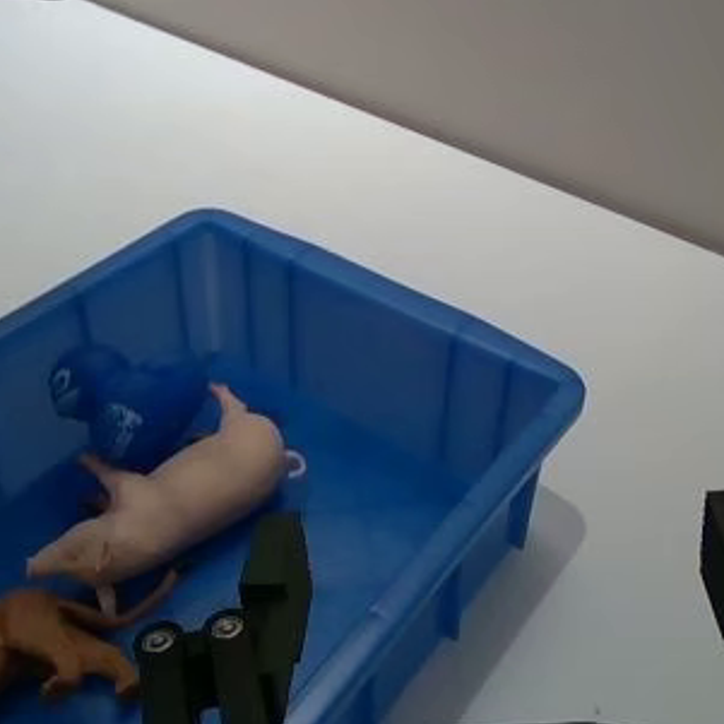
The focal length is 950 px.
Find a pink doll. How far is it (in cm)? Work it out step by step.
Location: (169, 506)
Endpoints: (48, 579), (261, 415)
Apparent size = √((261 - 48)² + (579 - 415)²) = 269 px
Physical size ≈ 8.9 cm
Depth = focal length · physical size / apparent size = 950 · 8.9 / 269 = 31.4 cm
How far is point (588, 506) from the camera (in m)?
0.376
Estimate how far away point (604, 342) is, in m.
0.458
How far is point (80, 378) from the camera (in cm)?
33.9
